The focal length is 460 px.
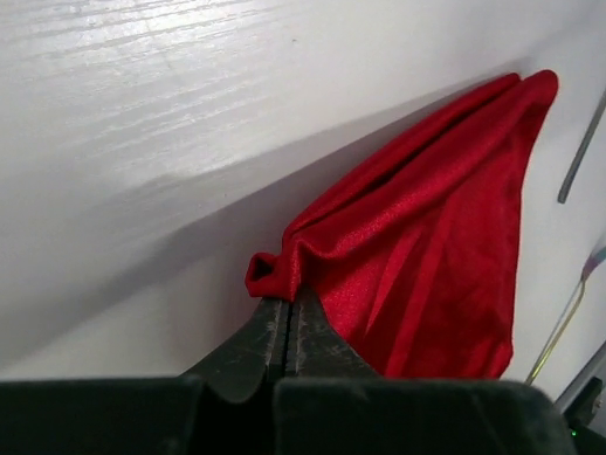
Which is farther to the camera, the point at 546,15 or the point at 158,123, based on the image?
the point at 546,15

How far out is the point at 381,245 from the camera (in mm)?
206

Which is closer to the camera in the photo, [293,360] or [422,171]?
[293,360]

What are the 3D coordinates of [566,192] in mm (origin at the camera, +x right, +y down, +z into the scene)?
(208, -28, 355)

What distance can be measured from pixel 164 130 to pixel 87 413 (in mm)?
125

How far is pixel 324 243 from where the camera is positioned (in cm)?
16.3

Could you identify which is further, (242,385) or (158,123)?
(158,123)

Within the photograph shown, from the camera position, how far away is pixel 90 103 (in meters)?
0.130

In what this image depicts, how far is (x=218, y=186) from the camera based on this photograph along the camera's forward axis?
0.533 feet

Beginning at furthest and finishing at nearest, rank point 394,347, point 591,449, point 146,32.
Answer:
point 591,449, point 394,347, point 146,32

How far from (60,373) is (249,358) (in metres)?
0.092

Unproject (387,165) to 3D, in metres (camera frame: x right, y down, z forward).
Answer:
(0.036, -0.027, 0.197)

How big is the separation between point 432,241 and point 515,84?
10.1cm

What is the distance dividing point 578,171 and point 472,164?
0.199 metres

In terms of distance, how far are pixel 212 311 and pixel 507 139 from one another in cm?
18.7

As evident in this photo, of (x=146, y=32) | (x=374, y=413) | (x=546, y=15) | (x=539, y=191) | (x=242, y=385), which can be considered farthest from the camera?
(x=539, y=191)

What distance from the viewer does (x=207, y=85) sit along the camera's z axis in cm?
15.1

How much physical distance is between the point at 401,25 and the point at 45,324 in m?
0.177

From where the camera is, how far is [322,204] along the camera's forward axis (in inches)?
6.98

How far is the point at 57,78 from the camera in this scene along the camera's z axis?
0.124 m

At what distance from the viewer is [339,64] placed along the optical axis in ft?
0.597

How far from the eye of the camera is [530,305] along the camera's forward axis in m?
0.375

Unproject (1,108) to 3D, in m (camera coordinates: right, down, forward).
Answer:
(-0.077, -0.030, 0.118)
